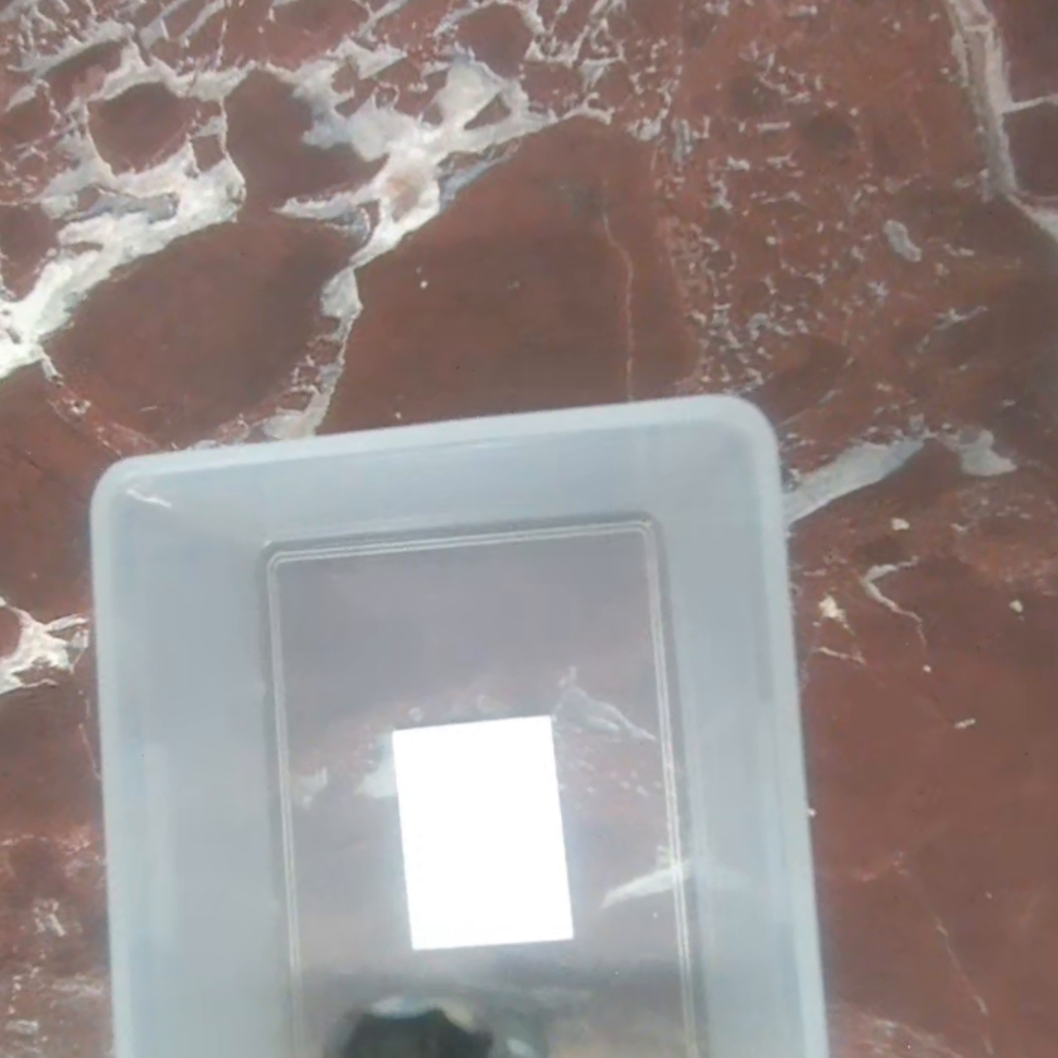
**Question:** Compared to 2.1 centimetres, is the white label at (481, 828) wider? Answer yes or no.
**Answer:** yes

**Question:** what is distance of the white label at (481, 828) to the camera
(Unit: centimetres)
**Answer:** 22.6

